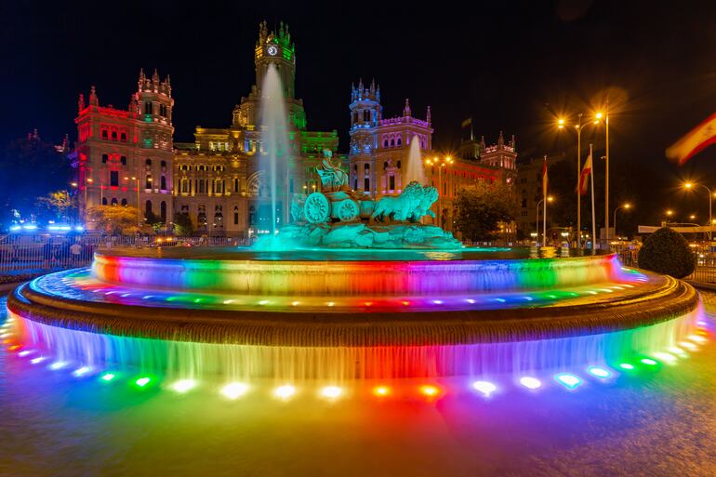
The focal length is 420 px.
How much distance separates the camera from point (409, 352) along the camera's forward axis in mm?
5812

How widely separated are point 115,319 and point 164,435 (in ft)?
8.54

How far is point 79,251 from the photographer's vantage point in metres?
23.2

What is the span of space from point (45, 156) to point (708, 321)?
194 ft

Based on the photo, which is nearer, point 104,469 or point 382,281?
point 104,469

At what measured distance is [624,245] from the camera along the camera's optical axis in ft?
94.7

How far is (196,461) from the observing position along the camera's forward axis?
12.7 feet

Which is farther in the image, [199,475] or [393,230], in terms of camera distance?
[393,230]

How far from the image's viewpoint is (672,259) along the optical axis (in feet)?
52.1

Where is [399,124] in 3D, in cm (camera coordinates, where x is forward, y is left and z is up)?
(7962, -790, 2183)

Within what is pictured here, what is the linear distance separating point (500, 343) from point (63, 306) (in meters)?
6.96

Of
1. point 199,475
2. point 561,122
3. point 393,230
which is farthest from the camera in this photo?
point 561,122

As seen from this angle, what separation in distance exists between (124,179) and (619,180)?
80306 mm

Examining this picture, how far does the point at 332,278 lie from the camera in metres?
8.22

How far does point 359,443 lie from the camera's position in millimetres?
4211

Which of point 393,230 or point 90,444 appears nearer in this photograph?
point 90,444

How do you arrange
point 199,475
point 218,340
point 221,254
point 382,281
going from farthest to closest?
1. point 221,254
2. point 382,281
3. point 218,340
4. point 199,475

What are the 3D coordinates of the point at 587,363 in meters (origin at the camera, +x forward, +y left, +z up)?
(6.50, -3.57, -1.94)

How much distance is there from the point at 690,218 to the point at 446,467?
240ft

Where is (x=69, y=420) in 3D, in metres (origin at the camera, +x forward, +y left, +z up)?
(4.63, 3.21, -2.02)

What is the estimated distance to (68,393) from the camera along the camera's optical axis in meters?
5.37

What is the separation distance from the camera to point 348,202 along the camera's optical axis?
17.3m

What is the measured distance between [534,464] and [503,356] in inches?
91.4
